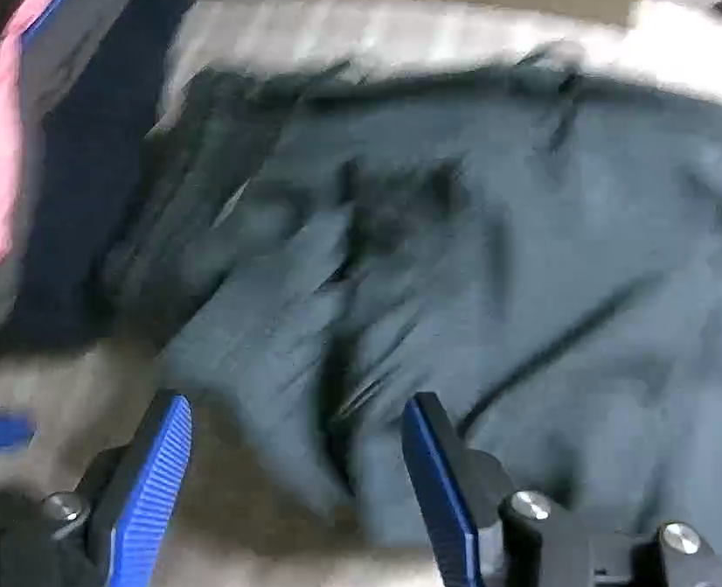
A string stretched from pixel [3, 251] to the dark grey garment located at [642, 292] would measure three hundred millimetres.
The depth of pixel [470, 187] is two hundred twenty-one millimetres.
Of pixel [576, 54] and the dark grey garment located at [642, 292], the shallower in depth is the dark grey garment located at [642, 292].
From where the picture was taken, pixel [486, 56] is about three hundred millimetres away.
